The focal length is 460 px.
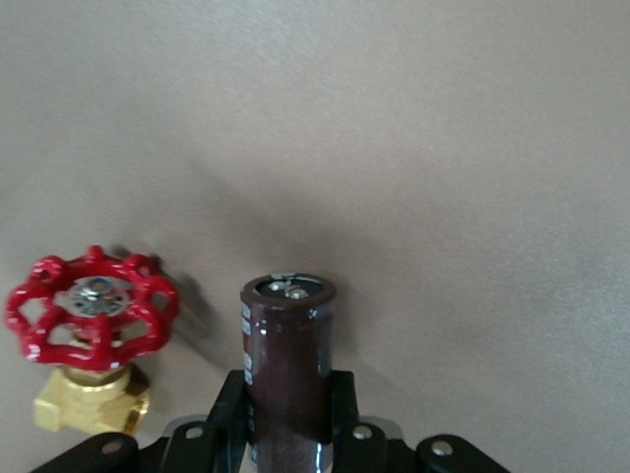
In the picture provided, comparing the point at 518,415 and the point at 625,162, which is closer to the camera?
the point at 625,162

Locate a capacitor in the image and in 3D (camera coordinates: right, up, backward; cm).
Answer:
(285, 378), at (-0.9, -4.3, -13.6)

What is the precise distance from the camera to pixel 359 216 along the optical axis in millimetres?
160

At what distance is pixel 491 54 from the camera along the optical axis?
0.143 metres

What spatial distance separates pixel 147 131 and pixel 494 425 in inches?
6.58

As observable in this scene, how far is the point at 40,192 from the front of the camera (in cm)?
17.3

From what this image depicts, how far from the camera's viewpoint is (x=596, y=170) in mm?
147

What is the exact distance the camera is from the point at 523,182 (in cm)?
15.0

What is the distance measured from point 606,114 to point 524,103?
0.084 ft

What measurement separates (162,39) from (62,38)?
37mm

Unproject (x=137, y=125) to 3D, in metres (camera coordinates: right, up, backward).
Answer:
(-0.063, 0.039, -0.163)

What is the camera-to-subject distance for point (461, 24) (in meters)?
0.142

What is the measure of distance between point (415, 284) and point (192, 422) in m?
0.086

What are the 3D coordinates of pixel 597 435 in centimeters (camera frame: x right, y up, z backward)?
(10.4, -7.4, -16.6)

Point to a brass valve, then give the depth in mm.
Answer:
(89, 339), 140 mm

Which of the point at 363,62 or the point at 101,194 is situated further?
the point at 101,194

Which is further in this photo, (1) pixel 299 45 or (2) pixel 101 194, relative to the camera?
(2) pixel 101 194

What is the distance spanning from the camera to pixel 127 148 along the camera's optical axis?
165mm

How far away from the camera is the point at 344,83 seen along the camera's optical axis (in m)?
0.151
